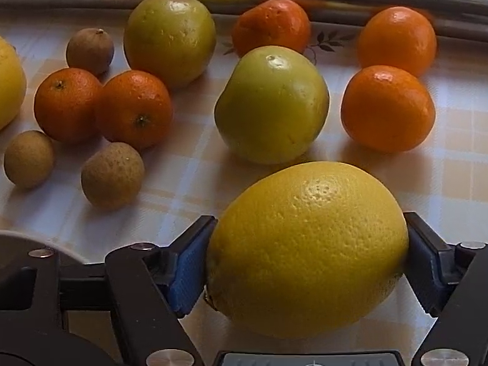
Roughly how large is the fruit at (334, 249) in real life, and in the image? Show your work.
Real size ≈ 5.2 cm
Edges: (207, 249), (407, 249)
Apparent size = 407 − 207 = 200 px
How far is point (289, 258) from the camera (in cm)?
10.7
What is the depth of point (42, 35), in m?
0.274
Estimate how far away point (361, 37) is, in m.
0.218
